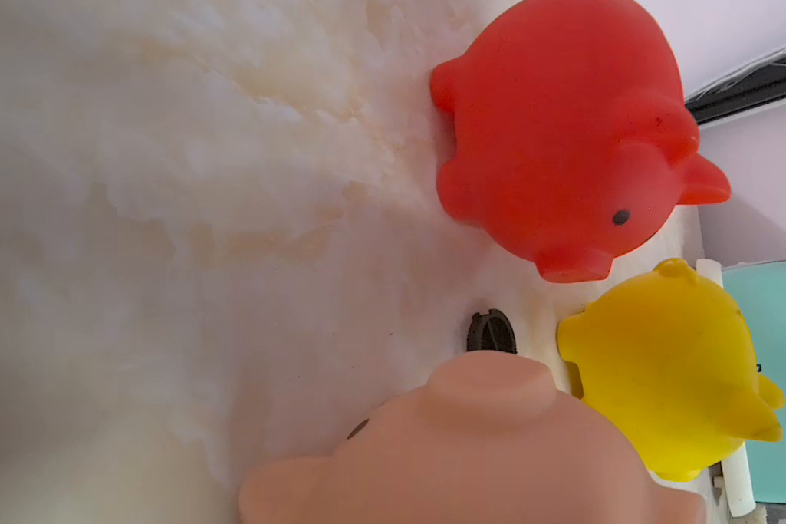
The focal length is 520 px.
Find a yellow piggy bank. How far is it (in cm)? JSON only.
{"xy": [657, 344], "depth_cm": 28.5}
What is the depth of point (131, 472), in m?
0.125
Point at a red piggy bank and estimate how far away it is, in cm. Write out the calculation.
Pixel: (570, 172)
Edges: (490, 24), (635, 247)
Span in pixels = sqrt((635 - 490)^2 + (247 - 24)^2) = 266 px
Actual span: about 10.8 cm
Depth = focal length * actual span / span in pixels = 520 * 10.8 / 266 = 21.1 cm
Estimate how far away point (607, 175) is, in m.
0.195
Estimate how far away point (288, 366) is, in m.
0.165
